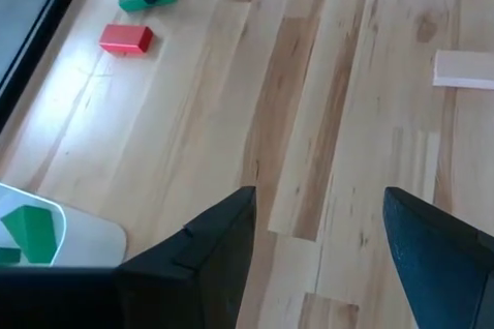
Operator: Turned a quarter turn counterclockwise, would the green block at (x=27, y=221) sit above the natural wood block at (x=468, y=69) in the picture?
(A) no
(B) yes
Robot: (A) no
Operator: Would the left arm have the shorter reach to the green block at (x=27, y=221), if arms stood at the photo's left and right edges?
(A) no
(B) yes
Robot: (B) yes
